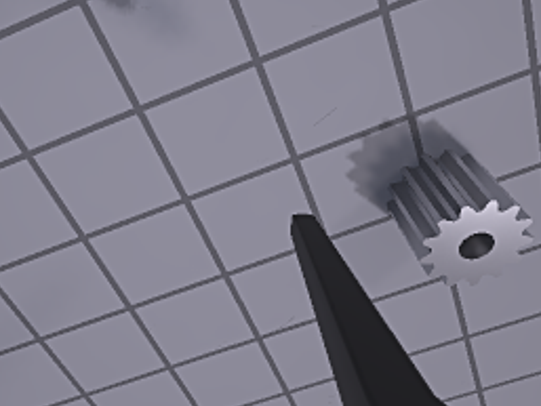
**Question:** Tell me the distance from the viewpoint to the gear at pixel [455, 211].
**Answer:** 16.5 cm

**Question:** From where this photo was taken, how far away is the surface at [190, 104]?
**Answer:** 15.3 cm

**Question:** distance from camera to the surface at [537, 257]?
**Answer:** 21.5 cm

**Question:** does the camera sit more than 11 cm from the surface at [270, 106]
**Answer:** Yes

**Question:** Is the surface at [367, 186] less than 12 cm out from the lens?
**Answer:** No

